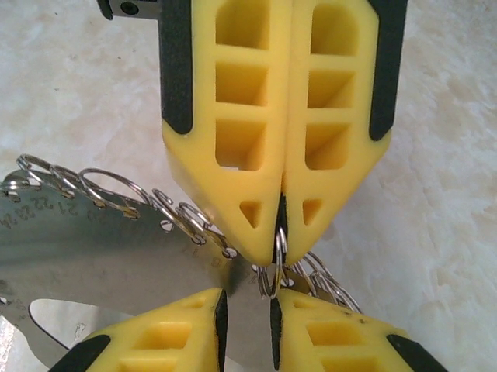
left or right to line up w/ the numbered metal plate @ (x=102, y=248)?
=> left
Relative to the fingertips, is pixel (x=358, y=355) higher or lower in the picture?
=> lower
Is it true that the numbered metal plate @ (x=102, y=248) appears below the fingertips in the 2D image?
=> no
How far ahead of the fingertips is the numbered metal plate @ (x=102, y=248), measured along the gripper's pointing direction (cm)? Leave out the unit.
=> 0.9
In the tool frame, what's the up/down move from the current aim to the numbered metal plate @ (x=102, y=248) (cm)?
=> up by 1.4
